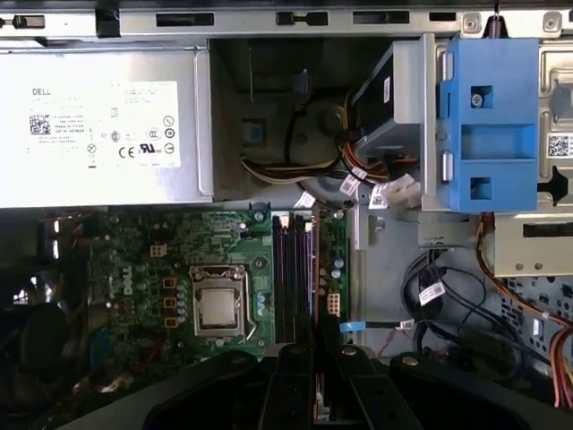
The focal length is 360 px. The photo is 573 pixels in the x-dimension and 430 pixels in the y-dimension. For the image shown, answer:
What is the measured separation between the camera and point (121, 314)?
32.7 cm

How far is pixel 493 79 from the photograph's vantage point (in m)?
0.166

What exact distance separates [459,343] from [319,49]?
0.288m

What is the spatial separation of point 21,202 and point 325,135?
0.238 metres

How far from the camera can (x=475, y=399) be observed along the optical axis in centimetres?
8.5

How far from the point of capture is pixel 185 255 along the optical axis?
1.065ft

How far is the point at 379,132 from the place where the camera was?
20.9 cm

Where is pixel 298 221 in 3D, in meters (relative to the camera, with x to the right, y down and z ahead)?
(0.010, 0.003, 0.310)

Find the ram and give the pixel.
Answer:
[315,269]

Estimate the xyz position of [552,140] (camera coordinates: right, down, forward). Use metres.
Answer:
(0.134, -0.040, 0.177)

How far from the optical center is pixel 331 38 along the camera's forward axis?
0.172m

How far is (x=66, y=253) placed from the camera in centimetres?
27.2

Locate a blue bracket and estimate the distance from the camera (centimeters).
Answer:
(488, 134), 17.3 centimeters

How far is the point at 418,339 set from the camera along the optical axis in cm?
30.3

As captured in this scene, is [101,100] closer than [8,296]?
Yes

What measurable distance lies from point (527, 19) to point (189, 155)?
0.177m

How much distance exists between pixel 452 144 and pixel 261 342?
243mm

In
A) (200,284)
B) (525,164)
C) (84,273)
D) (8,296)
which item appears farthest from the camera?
(200,284)
